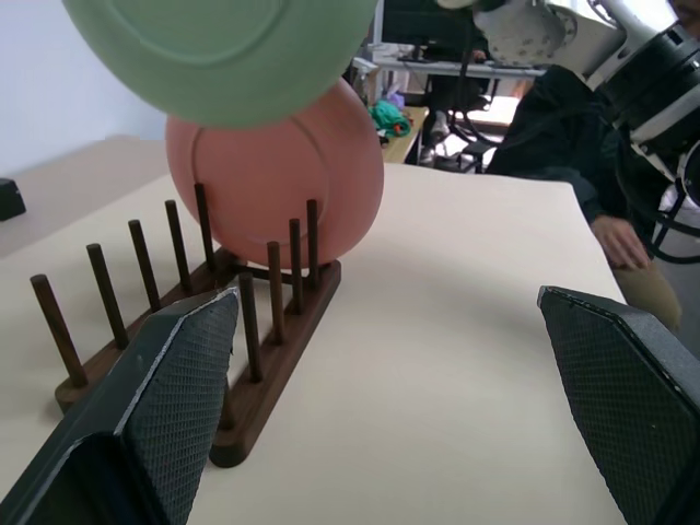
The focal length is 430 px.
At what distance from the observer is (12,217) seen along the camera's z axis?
0.510m

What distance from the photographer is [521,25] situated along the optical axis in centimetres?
28.5

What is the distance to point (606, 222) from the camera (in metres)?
0.836

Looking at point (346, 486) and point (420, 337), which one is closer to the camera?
point (346, 486)

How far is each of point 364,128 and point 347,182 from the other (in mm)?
42

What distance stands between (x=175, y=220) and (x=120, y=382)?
28.9cm

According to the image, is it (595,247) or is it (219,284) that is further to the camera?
(595,247)

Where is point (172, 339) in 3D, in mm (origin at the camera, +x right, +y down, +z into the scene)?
(-29, 12, 70)

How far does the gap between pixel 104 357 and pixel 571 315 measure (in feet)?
0.978

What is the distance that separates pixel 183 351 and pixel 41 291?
224 millimetres

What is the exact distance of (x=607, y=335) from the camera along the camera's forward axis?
76 mm

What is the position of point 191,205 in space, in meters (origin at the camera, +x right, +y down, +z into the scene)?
(-0.141, -0.053, 0.384)

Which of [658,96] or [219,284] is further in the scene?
[219,284]

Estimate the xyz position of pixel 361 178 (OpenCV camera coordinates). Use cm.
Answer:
(0.8, -6.4, 32.6)

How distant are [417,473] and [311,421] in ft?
0.228

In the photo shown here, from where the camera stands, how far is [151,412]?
0.061m

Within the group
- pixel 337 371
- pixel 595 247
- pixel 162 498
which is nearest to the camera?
pixel 162 498

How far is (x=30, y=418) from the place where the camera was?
10.16 inches

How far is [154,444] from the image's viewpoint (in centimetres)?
6.2

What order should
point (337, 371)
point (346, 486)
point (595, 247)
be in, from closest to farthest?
point (346, 486) → point (337, 371) → point (595, 247)

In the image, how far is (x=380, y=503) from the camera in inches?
8.60

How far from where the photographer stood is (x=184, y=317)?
75 mm

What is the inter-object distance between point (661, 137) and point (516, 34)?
11.8cm
